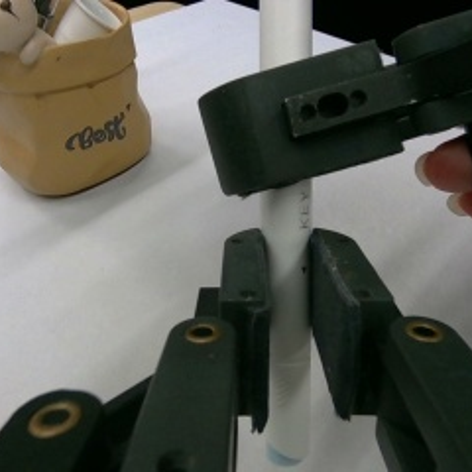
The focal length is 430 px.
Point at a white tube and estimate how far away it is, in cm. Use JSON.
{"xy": [288, 282], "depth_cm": 9.6}
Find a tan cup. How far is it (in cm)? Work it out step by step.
Location: (69, 117)
Opposite edges: (51, 47), (90, 186)
Size in the image = sqrt((90 - 51)^2 + (186 - 47)^2) = 144 px
True size ≈ 7.2 cm
Depth = focal length * true size / size in the image = 430 * 7.2 / 144 = 21.5 cm
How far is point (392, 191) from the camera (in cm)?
24.0
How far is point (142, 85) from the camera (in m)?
0.328
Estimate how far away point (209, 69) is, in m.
0.348
